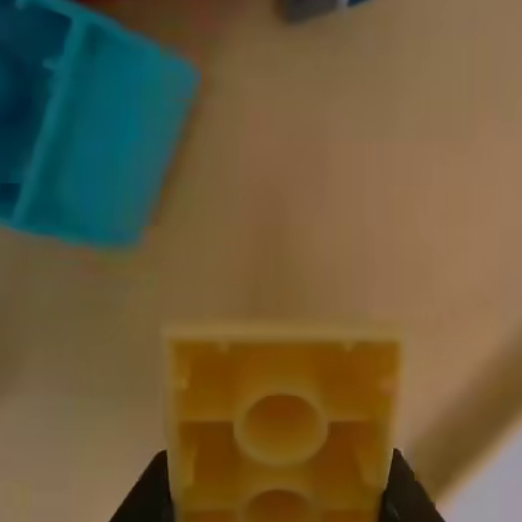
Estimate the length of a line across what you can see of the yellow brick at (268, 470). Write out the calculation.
Real size ≈ 3.0 cm
Edge pixels: (169, 469), (386, 472)
Apparent size = √((386 - 169)² + (472 - 469)²) = 217 px
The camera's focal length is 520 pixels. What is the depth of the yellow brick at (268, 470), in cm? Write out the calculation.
Depth = focal length × real size / apparent size = 520 × 3.0 / 217 = 7.2 cm
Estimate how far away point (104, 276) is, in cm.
10.7
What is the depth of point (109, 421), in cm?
11.7
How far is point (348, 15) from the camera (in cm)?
9.6
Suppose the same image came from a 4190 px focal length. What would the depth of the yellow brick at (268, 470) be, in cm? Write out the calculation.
Depth = focal length × real size / apparent size = 4190 × 3.0 / 217 = 57.9 cm
